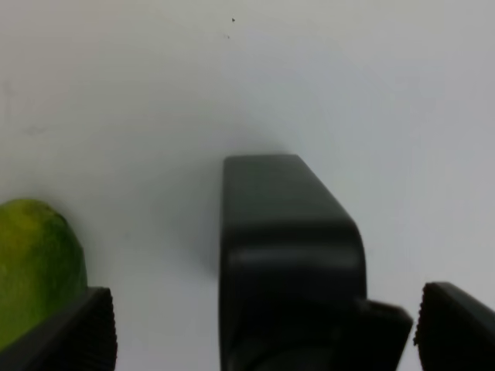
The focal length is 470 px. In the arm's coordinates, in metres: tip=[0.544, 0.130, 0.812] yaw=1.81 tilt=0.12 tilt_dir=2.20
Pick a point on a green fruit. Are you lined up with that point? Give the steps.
Green fruit: pixel (42, 255)
Where the gripper would land: (264, 302)
Offset right in the picture: about -0.068 m
Offset up in the picture: about -0.004 m
Picture right, in the arm's axes = (cos(yaw), sin(yaw)) = (cos(1.81), sin(1.81)) = (-0.237, 0.972)
Picture up, in the arm's axes = (-sin(yaw), cos(yaw)) = (-0.972, -0.237)
Move = offset right * picture right + offset up * picture up = -0.068 * (-0.237, 0.972) + (-0.004) * (-0.972, -0.237) = (0.020, -0.065) m
Target = tip + move = (0.544, 0.130) + (0.020, -0.065) = (0.564, 0.065) m
Distance to move = sqrt(0.020^2 + (-0.065)^2) = 0.068 m
Lined up (within 0.02 m)? 0.068 >= 0.02, so no
